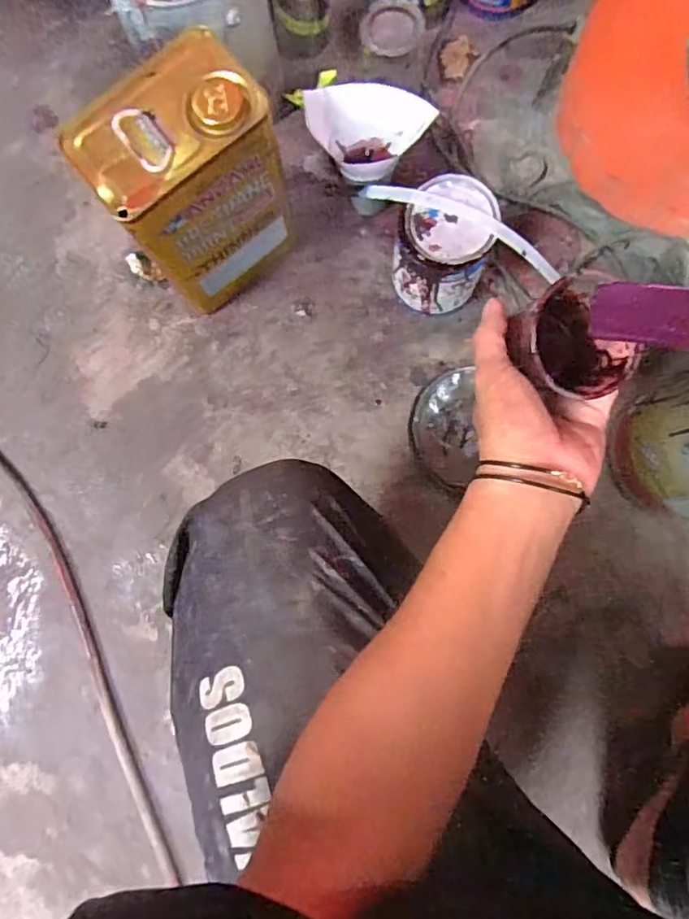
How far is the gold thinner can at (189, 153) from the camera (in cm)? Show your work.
Edge pixels: (124, 77), (277, 258)
Actual size ≈ 24.5 cm
Apparent size = √((277 - 124)² + (258 - 77)²) = 237 px
Focal length ≈ 570 px
Depth = focal length × actual size / apparent size = 570 × 24.5 / 237 = 58.9 cm
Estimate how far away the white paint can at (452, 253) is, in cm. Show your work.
Edge pixels: (471, 176), (415, 312)
Actual size ≈ 16.5 cm
Apparent size = √((471 - 415)² + (312 - 176)²) = 147 px
Depth = focal length × actual size / apparent size = 570 × 16.5 / 147 = 64.0 cm
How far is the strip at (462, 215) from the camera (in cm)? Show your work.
Edge pixels: (368, 186), (561, 277)
Actual size ≈ 22.6 cm
Apparent size = √((561 - 368)² + (277 - 186)²) = 213 px
Depth = focal length × actual size / apparent size = 570 × 22.6 / 213 = 60.5 cm
